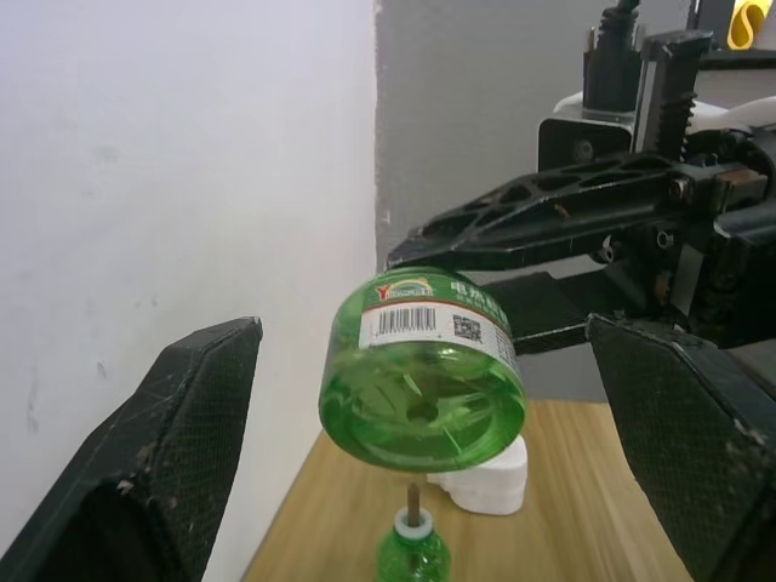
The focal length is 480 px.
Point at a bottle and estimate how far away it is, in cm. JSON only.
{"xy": [421, 388], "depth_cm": 9.8}
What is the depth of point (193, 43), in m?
0.217
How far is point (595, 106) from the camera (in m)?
0.169
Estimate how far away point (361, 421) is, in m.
0.103
